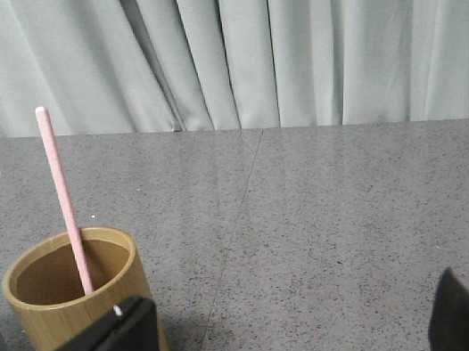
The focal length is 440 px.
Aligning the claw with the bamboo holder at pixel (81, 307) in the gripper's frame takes 122 mm to the left and 77 mm down.
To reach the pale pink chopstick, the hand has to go left.
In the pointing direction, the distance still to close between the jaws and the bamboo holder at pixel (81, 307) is 123 mm.
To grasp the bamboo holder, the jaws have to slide left.
